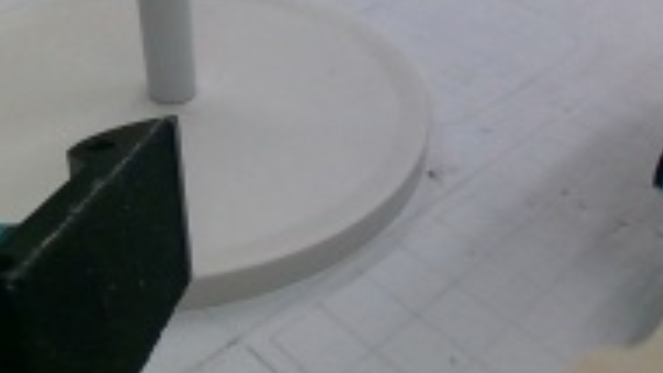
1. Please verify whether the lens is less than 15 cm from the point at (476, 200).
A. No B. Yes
A.
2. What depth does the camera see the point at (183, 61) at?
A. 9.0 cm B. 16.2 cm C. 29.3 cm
C.
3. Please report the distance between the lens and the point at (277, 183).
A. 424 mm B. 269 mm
B.
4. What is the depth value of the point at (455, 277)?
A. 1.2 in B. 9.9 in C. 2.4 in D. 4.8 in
B.
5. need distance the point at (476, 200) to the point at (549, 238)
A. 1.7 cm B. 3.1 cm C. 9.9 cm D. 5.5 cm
B.
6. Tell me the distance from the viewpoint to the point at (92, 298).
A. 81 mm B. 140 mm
A.
